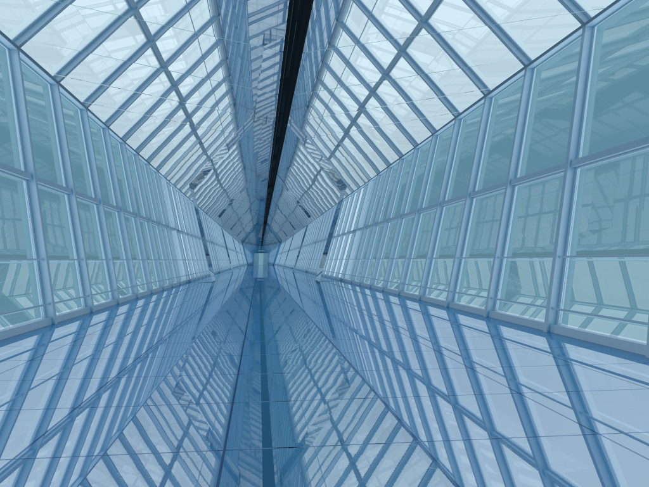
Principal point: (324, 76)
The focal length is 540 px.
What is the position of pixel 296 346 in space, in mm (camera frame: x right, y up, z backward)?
(-305, -2994, -5946)

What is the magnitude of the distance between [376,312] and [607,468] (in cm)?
763

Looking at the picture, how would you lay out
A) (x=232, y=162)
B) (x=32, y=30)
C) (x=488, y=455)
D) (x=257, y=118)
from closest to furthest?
(x=488, y=455) < (x=32, y=30) < (x=257, y=118) < (x=232, y=162)

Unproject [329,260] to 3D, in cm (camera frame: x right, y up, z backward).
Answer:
(22, -845, -2464)

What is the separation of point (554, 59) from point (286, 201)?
26.9m

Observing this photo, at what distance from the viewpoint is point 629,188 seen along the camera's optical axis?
39.2m

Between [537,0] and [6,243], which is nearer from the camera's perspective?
[537,0]

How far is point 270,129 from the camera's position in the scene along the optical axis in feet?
37.9

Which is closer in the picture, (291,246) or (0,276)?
(0,276)

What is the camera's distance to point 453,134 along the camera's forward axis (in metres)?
14.1

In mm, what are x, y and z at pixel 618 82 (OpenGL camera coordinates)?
(23874, -481, -43609)

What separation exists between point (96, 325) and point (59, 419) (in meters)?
5.28

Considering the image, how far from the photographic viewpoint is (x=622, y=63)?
1759 inches

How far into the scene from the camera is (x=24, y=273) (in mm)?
24672

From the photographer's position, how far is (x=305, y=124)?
11.5 m

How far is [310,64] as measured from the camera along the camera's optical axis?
7797 mm

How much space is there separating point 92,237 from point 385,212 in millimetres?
16830

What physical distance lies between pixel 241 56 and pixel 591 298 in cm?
3492

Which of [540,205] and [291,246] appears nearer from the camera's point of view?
[540,205]

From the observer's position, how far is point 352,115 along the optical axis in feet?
37.7

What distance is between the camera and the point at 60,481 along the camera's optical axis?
2333 millimetres

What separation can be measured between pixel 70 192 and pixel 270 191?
12.8 m

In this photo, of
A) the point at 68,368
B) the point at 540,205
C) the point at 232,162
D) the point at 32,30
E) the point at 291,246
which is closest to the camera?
the point at 68,368
